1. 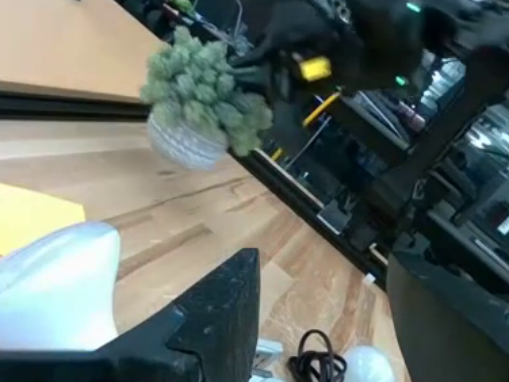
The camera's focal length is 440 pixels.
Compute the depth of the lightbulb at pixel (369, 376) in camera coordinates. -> 16.2 inches
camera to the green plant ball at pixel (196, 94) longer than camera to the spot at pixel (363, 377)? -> yes
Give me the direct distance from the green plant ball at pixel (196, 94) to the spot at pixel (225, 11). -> 101.7 inches
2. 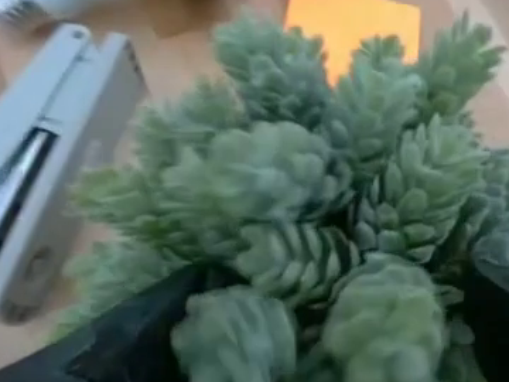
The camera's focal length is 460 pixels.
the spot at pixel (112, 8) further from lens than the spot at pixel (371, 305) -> yes
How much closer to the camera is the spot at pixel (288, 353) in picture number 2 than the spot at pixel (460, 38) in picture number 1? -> 14.2 inches
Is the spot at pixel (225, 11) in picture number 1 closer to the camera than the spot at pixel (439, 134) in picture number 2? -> no
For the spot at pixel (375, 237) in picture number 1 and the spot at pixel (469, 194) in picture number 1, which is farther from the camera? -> the spot at pixel (469, 194) in picture number 1
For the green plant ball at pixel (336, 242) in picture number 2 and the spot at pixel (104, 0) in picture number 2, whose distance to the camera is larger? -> the spot at pixel (104, 0) in picture number 2
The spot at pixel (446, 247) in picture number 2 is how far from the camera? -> 4.1 inches
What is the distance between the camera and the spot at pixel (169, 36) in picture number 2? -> 9.2 inches
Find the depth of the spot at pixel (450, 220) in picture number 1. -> 41.9 inches
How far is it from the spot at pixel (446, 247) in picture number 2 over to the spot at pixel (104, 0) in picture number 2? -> 7.7 inches
